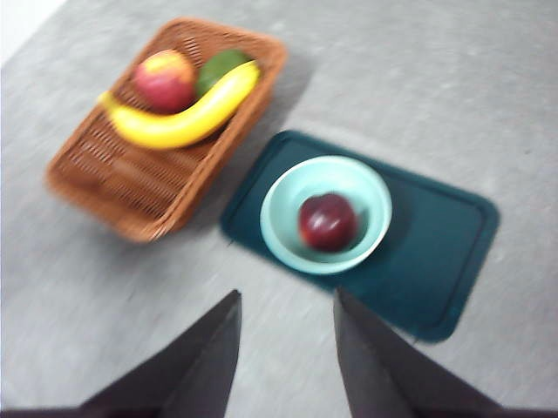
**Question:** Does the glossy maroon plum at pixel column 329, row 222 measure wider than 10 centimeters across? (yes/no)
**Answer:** no

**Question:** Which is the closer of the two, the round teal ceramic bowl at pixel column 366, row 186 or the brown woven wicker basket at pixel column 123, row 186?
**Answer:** Closer: the round teal ceramic bowl

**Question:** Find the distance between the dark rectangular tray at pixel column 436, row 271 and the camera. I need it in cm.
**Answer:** Close to 38 centimeters.

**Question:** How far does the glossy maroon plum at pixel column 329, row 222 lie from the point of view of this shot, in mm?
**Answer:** That's 363 millimeters.

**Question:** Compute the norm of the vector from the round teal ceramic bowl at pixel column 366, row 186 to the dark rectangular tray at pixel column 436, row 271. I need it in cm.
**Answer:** Around 11 centimeters, point to point.

